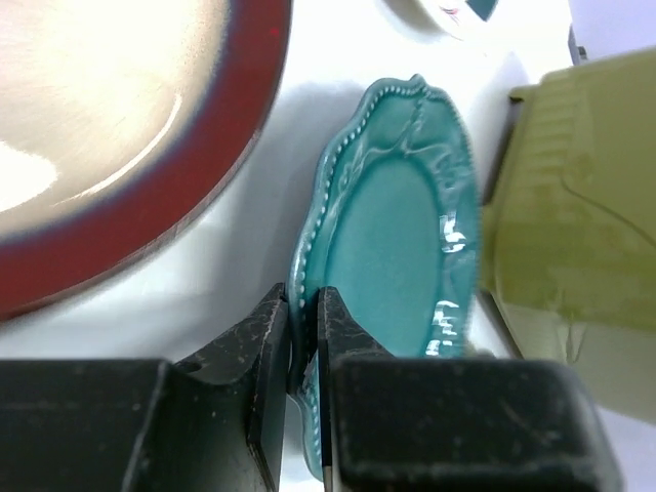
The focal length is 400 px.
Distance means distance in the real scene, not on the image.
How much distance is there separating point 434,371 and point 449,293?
244mm

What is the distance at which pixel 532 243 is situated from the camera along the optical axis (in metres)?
0.28

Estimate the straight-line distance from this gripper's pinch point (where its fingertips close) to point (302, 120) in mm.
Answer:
75

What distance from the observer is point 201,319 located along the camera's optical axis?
142mm

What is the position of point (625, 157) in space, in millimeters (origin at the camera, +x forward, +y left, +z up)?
(264, -203, 61)

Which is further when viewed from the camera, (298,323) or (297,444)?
(297,444)

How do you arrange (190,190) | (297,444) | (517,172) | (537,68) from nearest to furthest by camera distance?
(190,190), (297,444), (517,172), (537,68)

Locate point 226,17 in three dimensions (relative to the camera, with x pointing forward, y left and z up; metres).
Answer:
(0.130, 0.031, 0.075)

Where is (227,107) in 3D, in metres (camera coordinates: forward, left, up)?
(0.126, 0.029, 0.045)

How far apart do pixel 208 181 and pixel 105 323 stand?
51 mm

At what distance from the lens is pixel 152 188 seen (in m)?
0.11

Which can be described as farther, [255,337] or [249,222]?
[249,222]

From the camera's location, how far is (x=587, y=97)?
30.8 cm

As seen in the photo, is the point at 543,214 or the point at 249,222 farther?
the point at 543,214

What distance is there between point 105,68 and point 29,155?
3.2cm

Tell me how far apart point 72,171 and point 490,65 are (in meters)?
0.33

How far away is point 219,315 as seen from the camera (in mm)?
148

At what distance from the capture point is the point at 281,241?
16.7 centimetres

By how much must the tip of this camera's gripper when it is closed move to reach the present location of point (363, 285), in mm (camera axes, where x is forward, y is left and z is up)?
(44, -26, 0)

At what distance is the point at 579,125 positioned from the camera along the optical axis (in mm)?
300

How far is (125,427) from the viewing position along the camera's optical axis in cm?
3.4

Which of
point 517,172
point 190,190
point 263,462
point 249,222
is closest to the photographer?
point 263,462

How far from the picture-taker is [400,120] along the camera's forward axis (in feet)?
0.59

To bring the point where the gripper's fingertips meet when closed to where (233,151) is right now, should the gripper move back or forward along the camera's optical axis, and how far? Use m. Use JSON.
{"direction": "back", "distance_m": 0.026}

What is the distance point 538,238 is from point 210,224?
23.9cm

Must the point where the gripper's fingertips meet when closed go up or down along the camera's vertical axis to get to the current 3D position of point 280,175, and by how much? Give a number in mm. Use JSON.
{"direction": "up", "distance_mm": 47}

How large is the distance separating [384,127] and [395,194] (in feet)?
0.13
